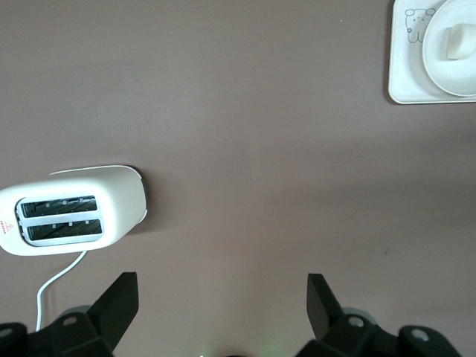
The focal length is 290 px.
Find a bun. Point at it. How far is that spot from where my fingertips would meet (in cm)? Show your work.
Where the fingertips would meet: pixel (222, 290), depth: about 16.4 cm
Bun: pixel (459, 39), depth: about 54.7 cm
Forward = object depth - fingertip depth = 54.7 - 16.4 = 38.3 cm
Right of the fingertips: about 42.9 cm
Down from the fingertips: about -33.5 cm
Total distance = sqrt(forward^2 + right^2 + down^2) = sqrt(38.3^2 + 42.9^2 + (-33.5)^2) = 66.6 cm
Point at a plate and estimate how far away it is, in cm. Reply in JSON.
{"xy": [439, 72], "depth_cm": 58.6}
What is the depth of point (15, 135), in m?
0.617
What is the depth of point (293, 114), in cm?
60.8
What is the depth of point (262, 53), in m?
0.585
